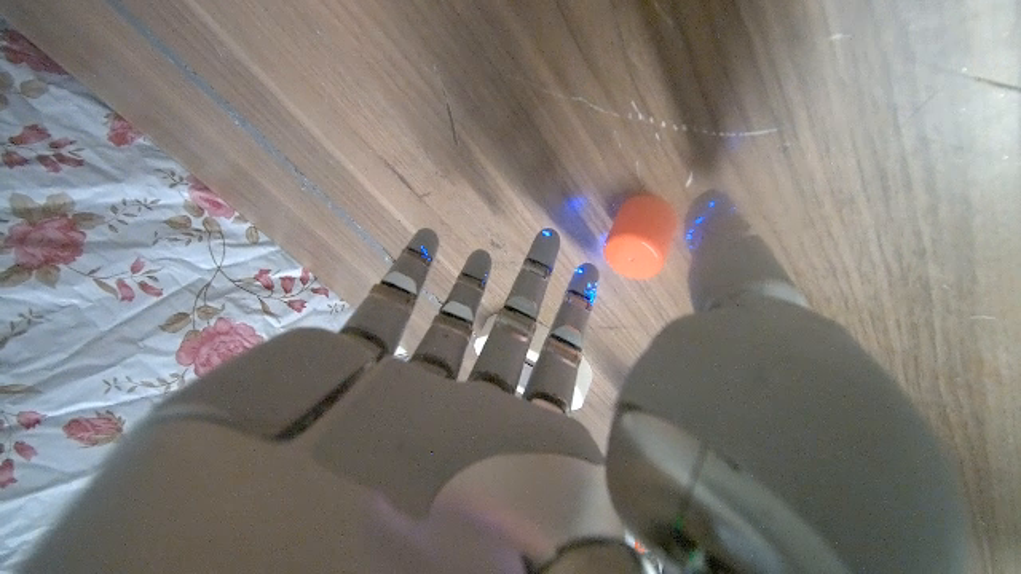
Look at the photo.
the orange cap, width
(Unit: inches) Round it. Tell me briefly.
Answer:
The orange cap: about 1 inch.
